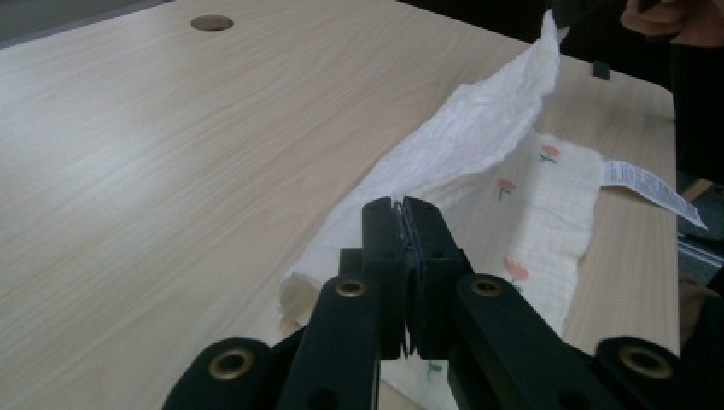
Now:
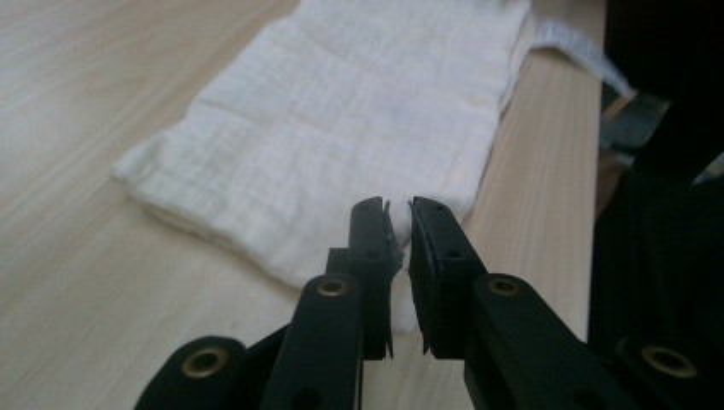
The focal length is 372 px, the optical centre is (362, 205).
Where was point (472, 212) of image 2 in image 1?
hidden
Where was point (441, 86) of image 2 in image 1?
[530, 223]
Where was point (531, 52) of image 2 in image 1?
[605, 188]
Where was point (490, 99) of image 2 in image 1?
[574, 236]
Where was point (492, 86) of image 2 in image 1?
[575, 223]
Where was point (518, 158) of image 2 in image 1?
[603, 294]
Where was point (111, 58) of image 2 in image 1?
[279, 197]
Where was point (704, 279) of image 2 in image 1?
out of view
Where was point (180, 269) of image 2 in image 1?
hidden
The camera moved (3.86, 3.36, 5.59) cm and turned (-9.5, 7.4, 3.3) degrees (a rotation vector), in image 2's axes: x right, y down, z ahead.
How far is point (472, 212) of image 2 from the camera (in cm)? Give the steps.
Match in image 1: hidden, so can't triangulate
Depth ≈ 17.7 cm
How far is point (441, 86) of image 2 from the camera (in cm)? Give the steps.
Match in image 1: (530, 223)
Lens distortion: small
Without the rotation = (530, 223) rotated by (9.5, -7.4, -3.3) degrees = (475, 154)
Parallax in y = 154 − 86 = 68 px
Pixels from centre = 154 − 205 = -51 px
Depth = (focal length × move down − pixels from centre × move ahead) ÷ parallax = (372 × 3.36 − (-51) × 5.59) ÷ 68 = (1249.92 − (-285.09)) ÷ 68 = 1535.01 ÷ 68 = 22.6 cm
